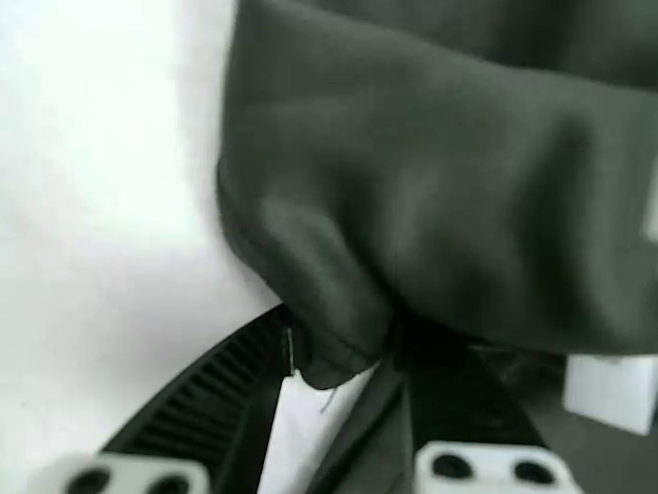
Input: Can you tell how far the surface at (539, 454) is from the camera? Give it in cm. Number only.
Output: 7.7
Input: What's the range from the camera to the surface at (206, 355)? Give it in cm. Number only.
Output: 10.5
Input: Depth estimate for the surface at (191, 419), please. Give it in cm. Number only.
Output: 8.9
